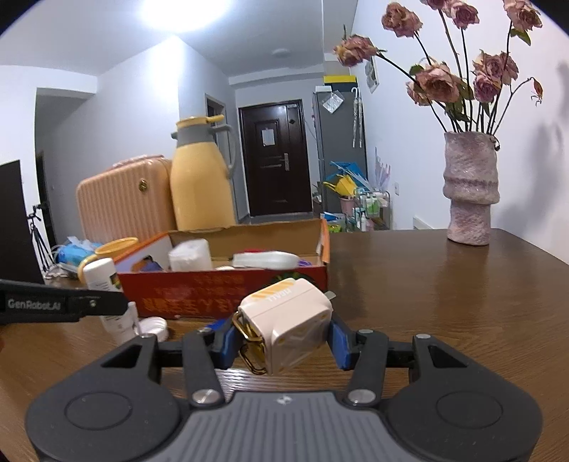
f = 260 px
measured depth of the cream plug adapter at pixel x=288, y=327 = 11.3 centimetres
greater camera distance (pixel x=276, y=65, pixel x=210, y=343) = Pixel x=276, y=65
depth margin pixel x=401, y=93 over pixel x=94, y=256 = 86.8 centimetres
